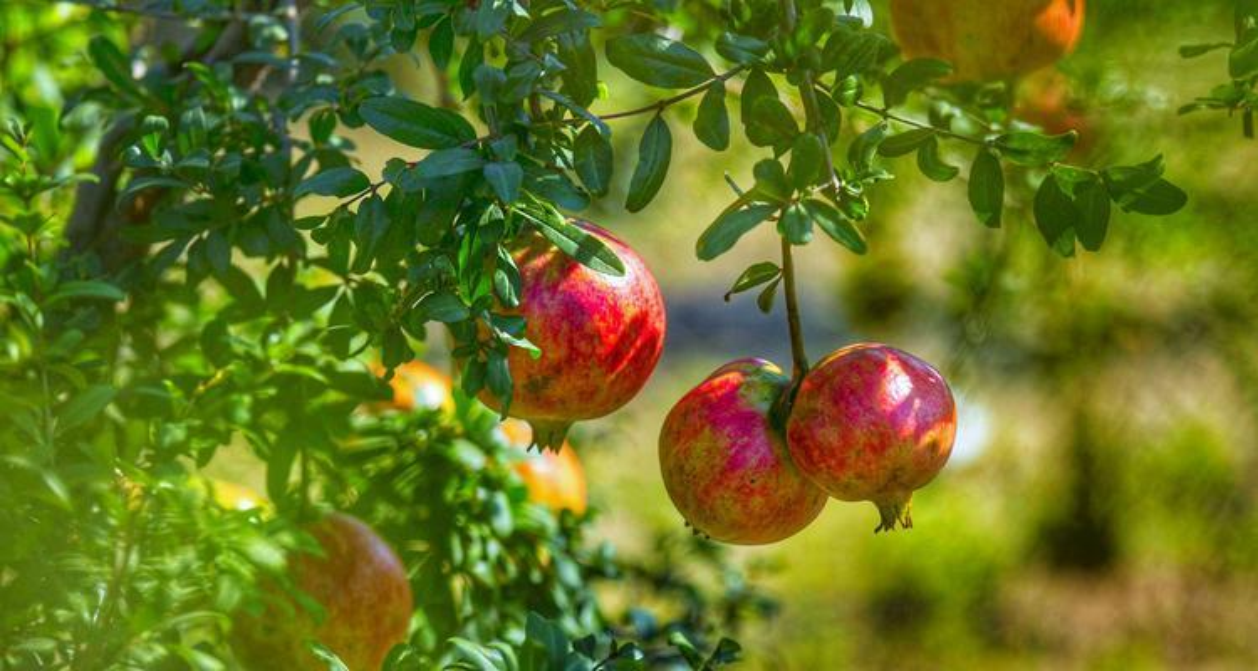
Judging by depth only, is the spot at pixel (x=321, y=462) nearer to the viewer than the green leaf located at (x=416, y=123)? no
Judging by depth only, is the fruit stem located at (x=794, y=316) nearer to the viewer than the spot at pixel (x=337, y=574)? yes
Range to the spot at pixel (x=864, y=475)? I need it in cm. 102.0 cm, roughly.
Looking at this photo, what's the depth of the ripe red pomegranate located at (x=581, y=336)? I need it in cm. Its depth is about 103.4 cm.
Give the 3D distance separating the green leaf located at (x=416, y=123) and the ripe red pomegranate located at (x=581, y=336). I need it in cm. It comes to 11.5 cm.
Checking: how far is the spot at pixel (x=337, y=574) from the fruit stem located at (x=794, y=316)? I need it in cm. Around 31.2 cm, point to point.
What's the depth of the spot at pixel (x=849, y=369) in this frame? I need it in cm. Roughly 102.5 cm from the viewpoint.
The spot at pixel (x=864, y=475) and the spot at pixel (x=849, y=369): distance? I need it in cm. approx 4.5 cm
